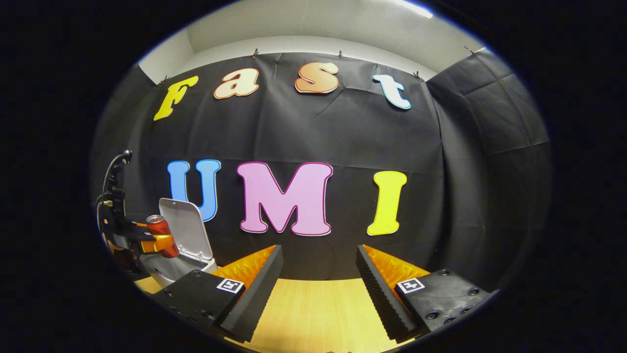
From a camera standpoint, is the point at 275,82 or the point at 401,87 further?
the point at 401,87

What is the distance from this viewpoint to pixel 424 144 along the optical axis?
24.76 inches

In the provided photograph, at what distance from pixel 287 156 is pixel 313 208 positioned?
0.235 m

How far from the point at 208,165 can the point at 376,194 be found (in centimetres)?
69.6

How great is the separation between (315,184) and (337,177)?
87 millimetres

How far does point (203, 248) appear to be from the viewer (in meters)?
0.288

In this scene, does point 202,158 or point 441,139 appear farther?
point 441,139

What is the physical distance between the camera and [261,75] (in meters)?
0.556

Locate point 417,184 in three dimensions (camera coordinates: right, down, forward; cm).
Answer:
(46.6, 1.5, 61.5)

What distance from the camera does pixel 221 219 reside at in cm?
53.3

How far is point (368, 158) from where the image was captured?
58.6 centimetres

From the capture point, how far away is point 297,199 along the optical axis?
555mm

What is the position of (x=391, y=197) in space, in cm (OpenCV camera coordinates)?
(31.4, 7.9, 59.6)

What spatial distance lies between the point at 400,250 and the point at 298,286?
0.513 meters

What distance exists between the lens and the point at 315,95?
0.573 metres

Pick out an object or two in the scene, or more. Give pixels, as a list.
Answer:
- raised lid (186, 225)
- bin (166, 269)
- pop can (156, 225)

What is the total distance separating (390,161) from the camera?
0.598 metres

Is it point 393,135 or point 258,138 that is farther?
point 393,135
